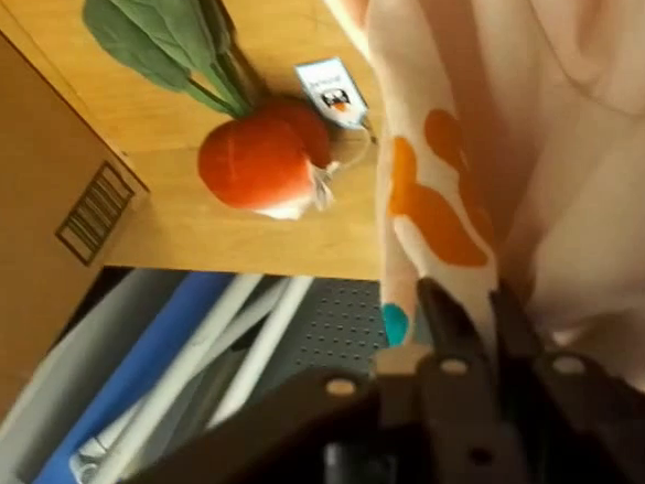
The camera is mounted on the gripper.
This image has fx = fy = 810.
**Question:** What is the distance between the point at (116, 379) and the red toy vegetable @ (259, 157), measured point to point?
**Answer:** 1012 mm

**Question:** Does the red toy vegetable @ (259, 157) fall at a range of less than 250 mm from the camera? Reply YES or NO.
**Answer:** NO

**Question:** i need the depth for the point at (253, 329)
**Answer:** 1415 mm

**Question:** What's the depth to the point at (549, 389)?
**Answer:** 126 mm

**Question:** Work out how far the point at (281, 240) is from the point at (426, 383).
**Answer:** 530 mm

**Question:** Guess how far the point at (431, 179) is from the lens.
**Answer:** 173 mm

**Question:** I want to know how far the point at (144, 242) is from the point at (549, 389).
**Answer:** 642 mm

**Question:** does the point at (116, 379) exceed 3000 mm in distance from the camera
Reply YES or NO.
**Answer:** NO

